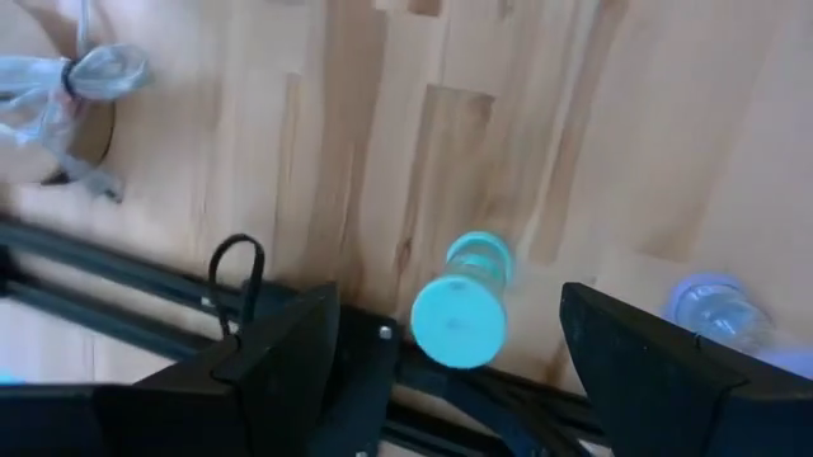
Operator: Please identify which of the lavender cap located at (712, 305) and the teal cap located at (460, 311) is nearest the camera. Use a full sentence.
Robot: The nearer to the camera, of the lavender cap located at (712, 305) and the teal cap located at (460, 311), is the teal cap.
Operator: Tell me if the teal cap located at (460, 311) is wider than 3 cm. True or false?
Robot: true
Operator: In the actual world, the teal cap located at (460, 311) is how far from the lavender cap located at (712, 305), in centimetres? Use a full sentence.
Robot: Between the teal cap located at (460, 311) and the lavender cap located at (712, 305), the distance is 15.2 cm.
